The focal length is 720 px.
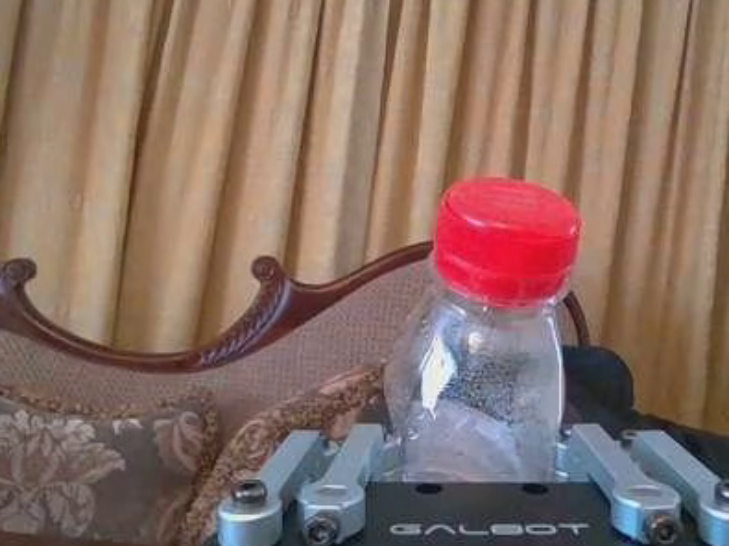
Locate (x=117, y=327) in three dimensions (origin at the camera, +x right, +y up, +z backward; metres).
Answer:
(-0.743, -0.163, -2.260)

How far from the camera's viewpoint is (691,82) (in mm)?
2309

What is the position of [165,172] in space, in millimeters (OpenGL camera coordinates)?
(-607, 310, -2266)

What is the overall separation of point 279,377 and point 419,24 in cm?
123.1

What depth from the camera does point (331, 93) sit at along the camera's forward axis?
2219 mm

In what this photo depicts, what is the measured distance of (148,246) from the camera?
2276mm

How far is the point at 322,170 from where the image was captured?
222.5 cm

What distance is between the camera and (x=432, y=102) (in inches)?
88.78

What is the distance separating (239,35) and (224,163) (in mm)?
390

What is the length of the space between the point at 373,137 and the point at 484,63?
434 mm

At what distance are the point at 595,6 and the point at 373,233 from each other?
1.037 meters

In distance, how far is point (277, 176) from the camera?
7.314ft

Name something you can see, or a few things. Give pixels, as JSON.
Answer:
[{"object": "bottle", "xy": [478, 362]}]

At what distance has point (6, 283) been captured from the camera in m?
1.726

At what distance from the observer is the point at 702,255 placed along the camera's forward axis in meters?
2.288
